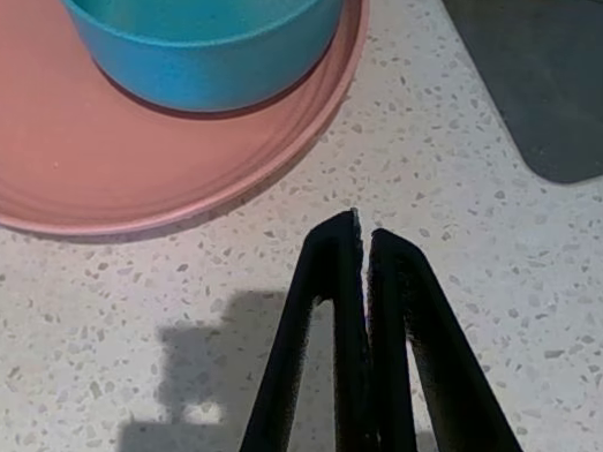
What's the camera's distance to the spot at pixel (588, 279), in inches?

The spot at pixel (588, 279) sits about 10.8 inches away.

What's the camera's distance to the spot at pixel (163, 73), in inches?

The spot at pixel (163, 73) sits about 10.9 inches away.

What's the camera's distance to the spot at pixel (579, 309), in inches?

The spot at pixel (579, 309) sits about 10.6 inches away.

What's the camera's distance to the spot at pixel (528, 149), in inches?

The spot at pixel (528, 149) sits about 12.0 inches away.

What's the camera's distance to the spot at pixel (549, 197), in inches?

The spot at pixel (549, 197) sits about 11.4 inches away.

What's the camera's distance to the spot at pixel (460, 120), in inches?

The spot at pixel (460, 120) sits about 12.1 inches away.

